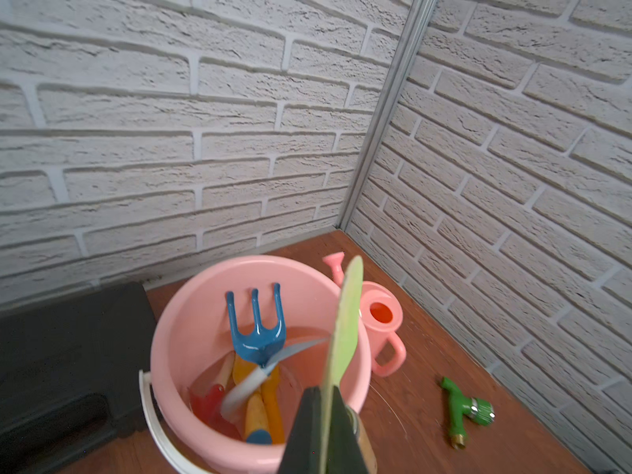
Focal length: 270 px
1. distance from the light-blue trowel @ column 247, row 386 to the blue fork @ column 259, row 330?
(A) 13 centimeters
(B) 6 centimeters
B
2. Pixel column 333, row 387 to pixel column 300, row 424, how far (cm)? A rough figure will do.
2 centimeters
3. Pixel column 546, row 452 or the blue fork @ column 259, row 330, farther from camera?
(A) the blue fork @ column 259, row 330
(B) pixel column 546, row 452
B
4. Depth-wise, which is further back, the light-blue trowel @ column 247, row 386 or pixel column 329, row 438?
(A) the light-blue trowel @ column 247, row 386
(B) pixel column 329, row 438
A
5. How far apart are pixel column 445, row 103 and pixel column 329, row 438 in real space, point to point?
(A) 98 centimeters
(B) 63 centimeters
B
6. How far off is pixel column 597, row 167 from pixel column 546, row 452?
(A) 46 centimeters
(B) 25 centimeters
A
